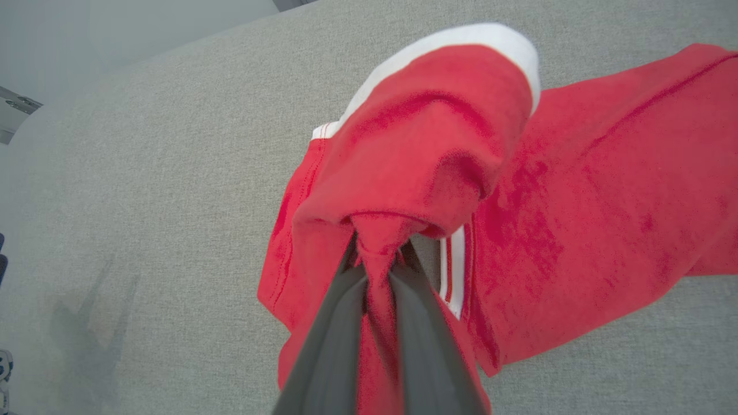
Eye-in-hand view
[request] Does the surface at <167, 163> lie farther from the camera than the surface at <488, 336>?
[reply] yep
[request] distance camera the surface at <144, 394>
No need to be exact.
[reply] 25 centimeters
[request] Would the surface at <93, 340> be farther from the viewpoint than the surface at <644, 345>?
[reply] yep
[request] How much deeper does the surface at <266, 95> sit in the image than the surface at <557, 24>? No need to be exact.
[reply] 6 centimeters
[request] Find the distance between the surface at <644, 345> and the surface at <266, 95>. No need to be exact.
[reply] 36 centimeters
